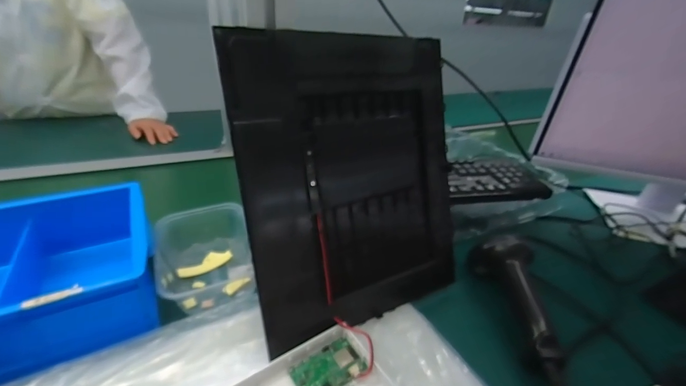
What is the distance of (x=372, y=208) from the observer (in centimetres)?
35.0

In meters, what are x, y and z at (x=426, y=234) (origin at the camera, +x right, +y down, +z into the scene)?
(0.102, 0.051, 0.390)

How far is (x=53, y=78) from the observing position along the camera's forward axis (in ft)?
2.861

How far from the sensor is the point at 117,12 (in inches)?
33.14

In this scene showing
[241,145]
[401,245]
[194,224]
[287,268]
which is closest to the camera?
[241,145]

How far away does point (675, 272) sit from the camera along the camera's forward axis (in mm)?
492

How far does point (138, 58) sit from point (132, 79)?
0.194ft

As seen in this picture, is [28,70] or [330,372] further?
[28,70]

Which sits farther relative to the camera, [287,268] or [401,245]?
[401,245]

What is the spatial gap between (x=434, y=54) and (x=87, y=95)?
40.98 inches

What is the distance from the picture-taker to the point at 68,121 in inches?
38.24

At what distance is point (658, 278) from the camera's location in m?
0.491

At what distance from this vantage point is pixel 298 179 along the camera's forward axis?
29.6cm

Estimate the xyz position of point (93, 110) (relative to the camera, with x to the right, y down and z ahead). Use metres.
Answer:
(-0.760, -0.252, 0.977)

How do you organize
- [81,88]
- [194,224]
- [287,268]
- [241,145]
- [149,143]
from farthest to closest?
1. [81,88]
2. [149,143]
3. [194,224]
4. [287,268]
5. [241,145]

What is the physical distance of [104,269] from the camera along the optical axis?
0.429 m

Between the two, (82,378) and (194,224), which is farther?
(194,224)

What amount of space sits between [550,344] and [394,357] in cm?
15.7

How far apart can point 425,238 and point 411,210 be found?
0.040 metres

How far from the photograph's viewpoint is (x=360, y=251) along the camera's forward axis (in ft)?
1.147

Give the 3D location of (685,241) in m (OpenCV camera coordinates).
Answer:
(0.601, 0.084, 0.561)

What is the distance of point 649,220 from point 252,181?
2.342 ft

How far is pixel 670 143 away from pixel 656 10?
19.0 centimetres
